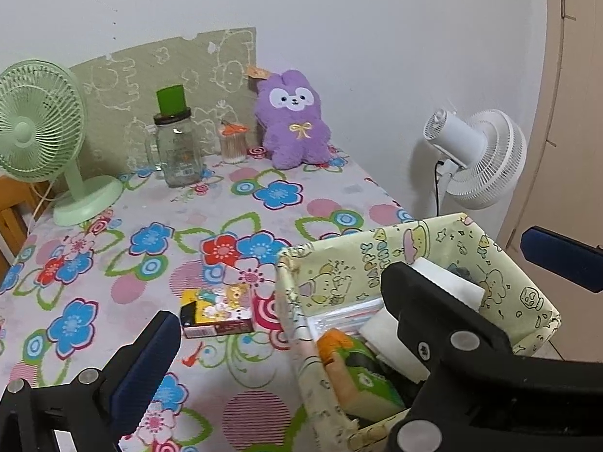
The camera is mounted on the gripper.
If the arm is centered on the white fan and needs to be centered on the purple plush bunny, does it move left or right in the camera view? left
If the image were rotated by four quarter turns, would the white soft cloth near x=455, y=279 sit on the left or right? right
In a horizontally flipped copy of this photo, is the white fan to the left or right of the purple plush bunny? left
To retreat from the yellow cartoon-print fabric box near x=532, y=299, should a gripper at the image's centre head left or right in the picture? left
